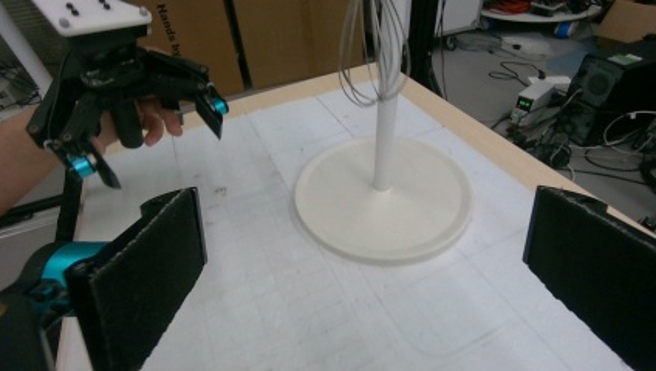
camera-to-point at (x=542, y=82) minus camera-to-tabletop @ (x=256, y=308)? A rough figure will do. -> About 129 cm.
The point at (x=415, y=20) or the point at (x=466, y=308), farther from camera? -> The point at (x=415, y=20).
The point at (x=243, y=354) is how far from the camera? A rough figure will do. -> About 28 cm.
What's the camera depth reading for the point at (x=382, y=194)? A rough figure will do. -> About 40 cm.
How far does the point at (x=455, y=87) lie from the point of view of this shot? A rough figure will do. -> About 197 cm.
